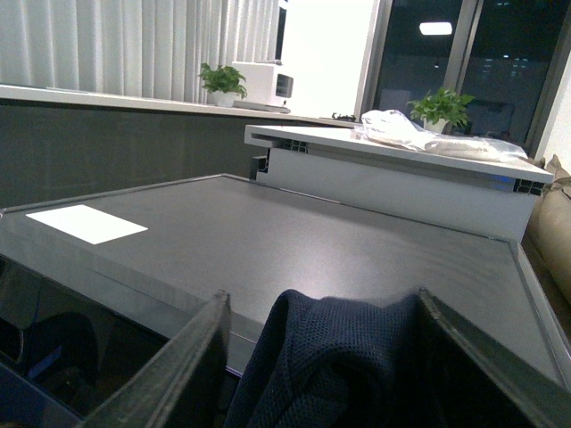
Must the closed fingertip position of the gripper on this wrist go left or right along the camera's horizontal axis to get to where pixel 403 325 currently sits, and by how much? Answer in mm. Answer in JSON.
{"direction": "right", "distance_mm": 20}

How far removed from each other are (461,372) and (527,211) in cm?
66.3

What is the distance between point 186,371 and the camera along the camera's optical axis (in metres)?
0.069

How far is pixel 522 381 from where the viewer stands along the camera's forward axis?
0.064m

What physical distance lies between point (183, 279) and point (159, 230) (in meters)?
0.131

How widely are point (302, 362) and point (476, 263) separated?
1.628 ft

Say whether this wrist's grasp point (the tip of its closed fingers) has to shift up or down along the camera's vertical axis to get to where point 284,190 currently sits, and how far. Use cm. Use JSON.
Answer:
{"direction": "up", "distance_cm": 8.4}

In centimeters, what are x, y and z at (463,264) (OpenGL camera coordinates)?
(24.2, -6.3, -48.2)

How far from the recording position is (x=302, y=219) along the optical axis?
0.590m

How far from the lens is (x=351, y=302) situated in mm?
89

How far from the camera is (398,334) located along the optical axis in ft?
0.270

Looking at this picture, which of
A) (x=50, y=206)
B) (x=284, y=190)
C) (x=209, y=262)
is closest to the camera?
(x=209, y=262)

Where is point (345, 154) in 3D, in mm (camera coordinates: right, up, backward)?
(124, 131, -735)

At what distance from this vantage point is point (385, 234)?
56.5 cm

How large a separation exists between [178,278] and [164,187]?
35.5cm

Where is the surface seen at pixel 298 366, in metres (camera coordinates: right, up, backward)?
(0.003, -0.031, -0.073)

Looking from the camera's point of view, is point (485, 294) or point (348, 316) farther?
point (485, 294)

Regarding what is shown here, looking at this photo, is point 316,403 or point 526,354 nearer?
point 316,403

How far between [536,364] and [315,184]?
1.774 feet

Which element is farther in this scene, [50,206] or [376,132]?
[376,132]

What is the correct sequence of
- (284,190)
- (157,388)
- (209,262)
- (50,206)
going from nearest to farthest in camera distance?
(157,388)
(209,262)
(50,206)
(284,190)

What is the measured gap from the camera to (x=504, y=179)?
618 millimetres

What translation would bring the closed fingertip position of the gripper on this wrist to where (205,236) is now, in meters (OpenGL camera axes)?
(-0.111, -0.001, -0.357)

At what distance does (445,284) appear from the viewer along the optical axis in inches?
16.17

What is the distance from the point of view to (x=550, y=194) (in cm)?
101.7

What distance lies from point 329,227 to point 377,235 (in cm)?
7.6

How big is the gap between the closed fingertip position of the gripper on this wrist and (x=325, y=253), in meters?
0.364
